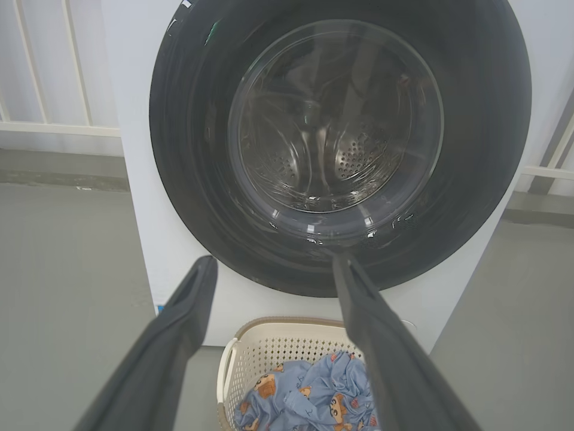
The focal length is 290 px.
Question: Which would the camera see as farther away: pixel <506, 386> or the low kerb at <8, 170>?
Answer: The low kerb at <8, 170>.

Question: Which would the camera see as farther away: pixel <65, 90> or the door at <188, 149>?
Answer: Pixel <65, 90>.

Question: Which would the camera see as farther away: pixel <105, 87> or pixel <223, 108>?
Answer: Pixel <105, 87>.

Question: Which would the camera see as farther away: pixel <395, 219> or pixel <155, 151>?
Answer: Pixel <395, 219>.

Question: If I'm looking through this camera, how far away is pixel <209, 160>?
Answer: 40.7 cm.

Question: How far is the door at <188, 149> to the low kerb at <8, 170>?
Answer: 121.9 cm.

Question: Length of the straight line joining pixel <65, 90> and pixel <155, 151>?
Answer: 98.5 cm.

